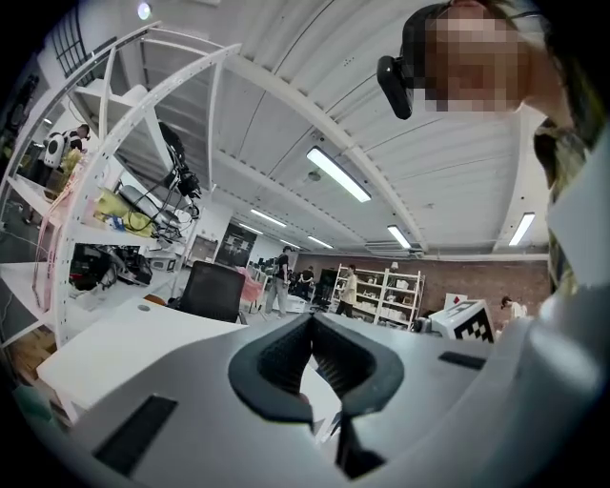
- Euclidean distance point (371, 264) to point (315, 243) (feet): 7.3
- depth order point (315, 243) vs point (262, 318) - farther: point (315, 243)
- dist point (408, 256) to point (319, 159) (feet): 13.6
- point (180, 287) depth value (feet): 5.4
- distance to point (371, 264) minus distance to point (435, 239) (feet): 5.4
